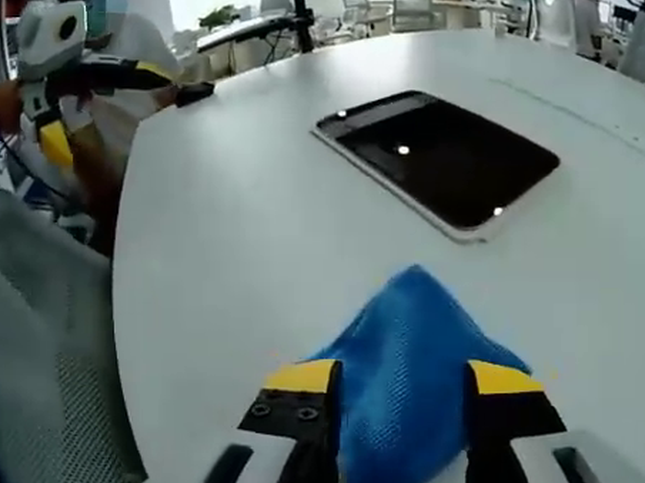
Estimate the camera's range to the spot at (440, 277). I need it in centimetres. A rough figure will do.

17 cm.

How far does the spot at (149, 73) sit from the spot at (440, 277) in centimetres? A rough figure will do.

34 cm.

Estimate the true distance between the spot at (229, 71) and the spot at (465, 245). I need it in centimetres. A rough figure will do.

447 cm.

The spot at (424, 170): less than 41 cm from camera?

Yep.

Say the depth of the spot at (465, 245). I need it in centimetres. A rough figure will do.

18 cm.

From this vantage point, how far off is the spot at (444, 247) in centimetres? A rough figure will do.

19 cm.

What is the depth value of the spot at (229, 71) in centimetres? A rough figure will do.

367 cm.

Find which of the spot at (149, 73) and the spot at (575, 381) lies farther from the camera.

The spot at (149, 73).

